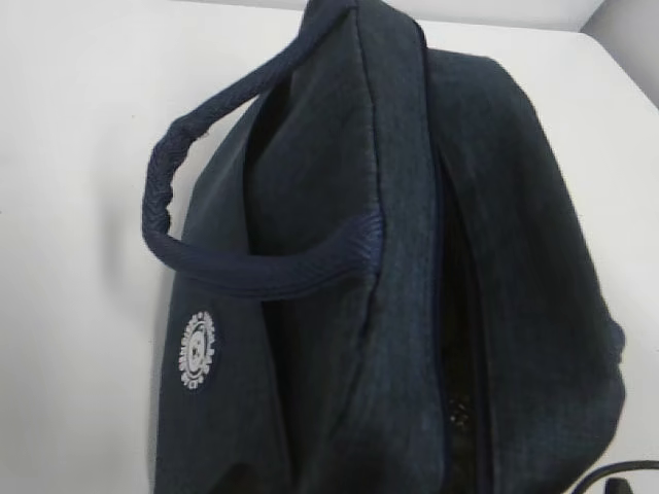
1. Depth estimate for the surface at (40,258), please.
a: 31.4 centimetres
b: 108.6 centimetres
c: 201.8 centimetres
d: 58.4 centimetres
a
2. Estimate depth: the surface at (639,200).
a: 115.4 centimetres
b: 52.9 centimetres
b
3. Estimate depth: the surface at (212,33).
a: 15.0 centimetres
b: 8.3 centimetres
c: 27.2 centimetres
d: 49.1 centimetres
d
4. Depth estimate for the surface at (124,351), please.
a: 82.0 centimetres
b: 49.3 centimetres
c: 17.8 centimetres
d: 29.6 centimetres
d
